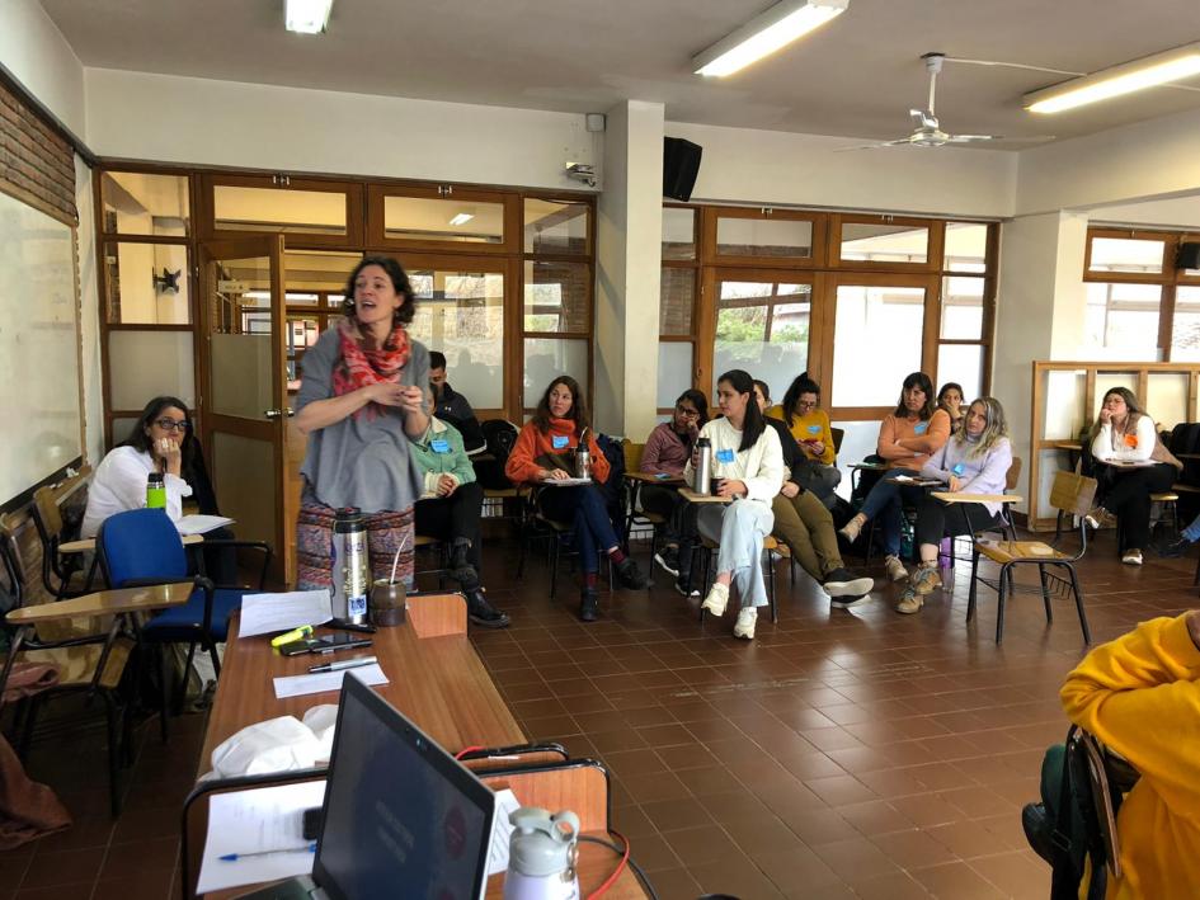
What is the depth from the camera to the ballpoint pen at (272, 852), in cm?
128.1
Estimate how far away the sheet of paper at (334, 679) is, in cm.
186.8
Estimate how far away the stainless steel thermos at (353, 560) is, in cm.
226.4
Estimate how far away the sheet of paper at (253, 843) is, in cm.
131.5
